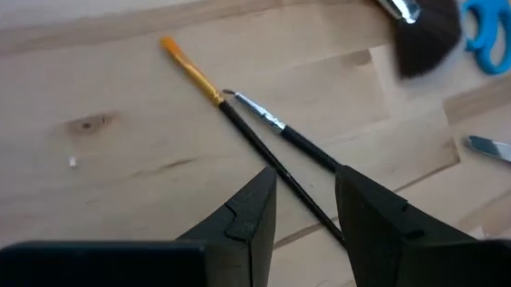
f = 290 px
Prompt: If you stood behind the lens, would the thin black paintbrush at x=284, y=129 be on your right compared to the thin brush at x=167, y=42?
Response: Yes.

Prompt: If a spotlight sweeping sideways lit the thin black paintbrush at x=284, y=129 first and then the thin brush at x=167, y=42, which way was it moving, right or left?
Response: Left.

